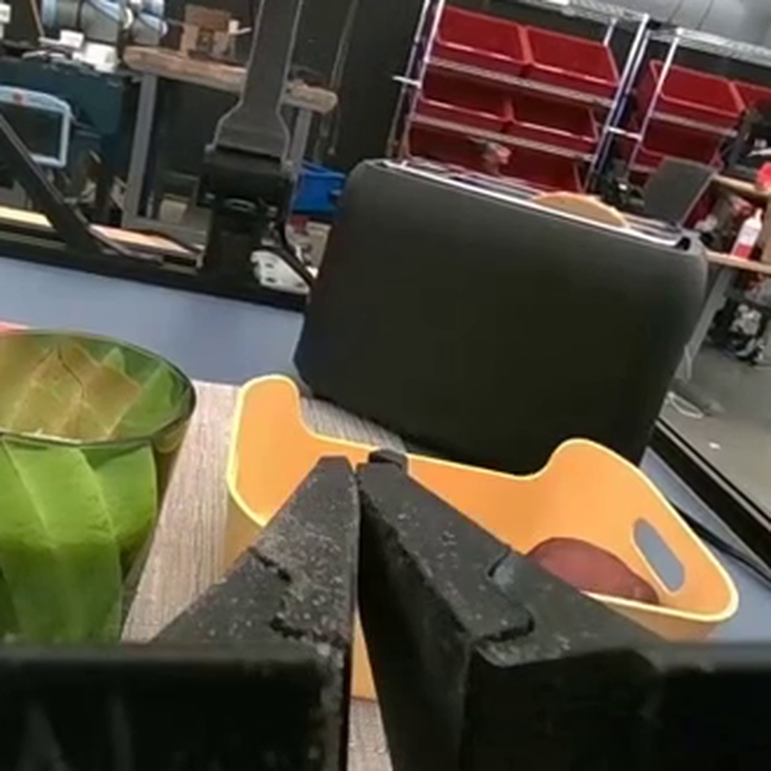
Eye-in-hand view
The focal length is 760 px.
<question>tool tip to the green cup located at (61, 405), distance please
A rough figure will do. Tell me briefly.</question>
<answer>The gap is 0.21m.</answer>
